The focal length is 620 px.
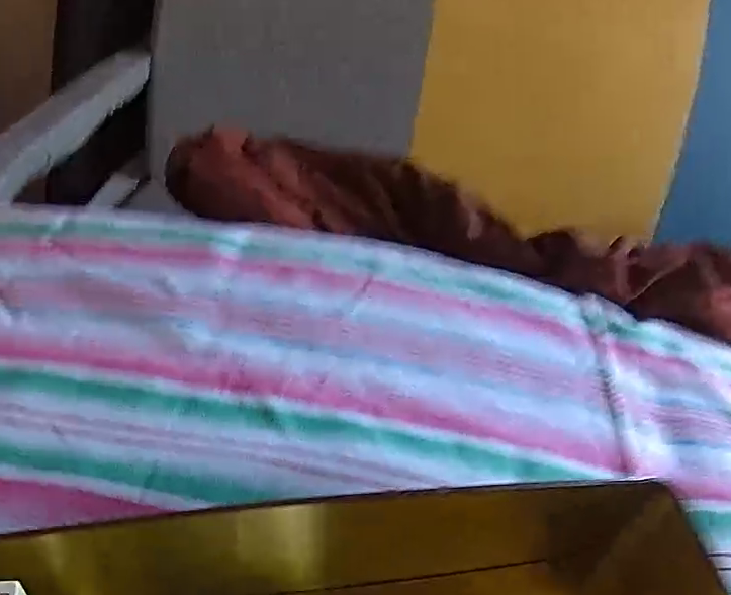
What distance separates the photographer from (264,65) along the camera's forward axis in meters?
0.821

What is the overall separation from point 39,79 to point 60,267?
0.989 meters

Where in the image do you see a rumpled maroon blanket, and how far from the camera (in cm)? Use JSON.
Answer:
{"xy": [461, 224], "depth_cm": 45.7}

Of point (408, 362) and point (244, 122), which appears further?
point (244, 122)

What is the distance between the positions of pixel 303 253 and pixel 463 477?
0.179 meters

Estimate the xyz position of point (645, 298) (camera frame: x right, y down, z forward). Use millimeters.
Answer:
(193, -11, 403)

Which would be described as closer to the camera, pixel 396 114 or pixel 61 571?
pixel 61 571

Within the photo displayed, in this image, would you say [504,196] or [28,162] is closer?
[28,162]

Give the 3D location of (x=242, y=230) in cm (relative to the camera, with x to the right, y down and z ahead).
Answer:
(-7.7, -4.5, 39.1)

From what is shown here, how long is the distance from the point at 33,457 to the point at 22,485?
15 millimetres

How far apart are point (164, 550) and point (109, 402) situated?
113 millimetres

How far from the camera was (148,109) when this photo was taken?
2.796 ft

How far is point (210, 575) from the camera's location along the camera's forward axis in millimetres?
180

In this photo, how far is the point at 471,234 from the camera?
0.450m

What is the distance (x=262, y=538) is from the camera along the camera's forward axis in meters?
0.175

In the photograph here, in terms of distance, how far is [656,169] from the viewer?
83.6 centimetres

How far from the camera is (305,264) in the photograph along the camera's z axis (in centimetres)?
36.6

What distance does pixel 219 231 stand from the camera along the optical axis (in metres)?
0.387
